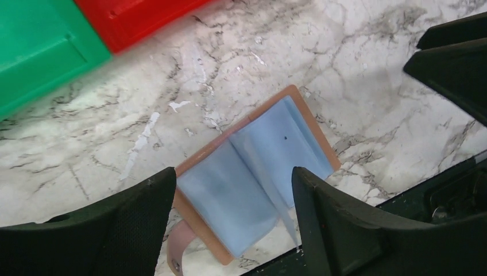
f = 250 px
fingers to the card holder at <234, 194> forward along the gripper's axis ... 27mm.
